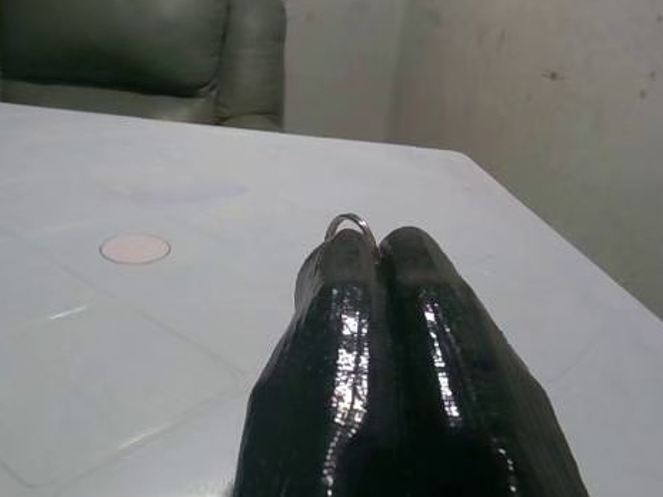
(1) From the camera, how far is the spot at pixel (239, 336), in centimeters? Round it.
Solution: Maybe 34 cm.
(2) Give me the difference in range between the spot at pixel (209, 247) and the spot at pixel (130, 323), the first being farther. (in centimeters) Round it.
Solution: 10 cm more distance.
(3) How much distance separates the camera from the spot at pixel (193, 443), in centimeters? Round it.
Solution: Approximately 26 cm.
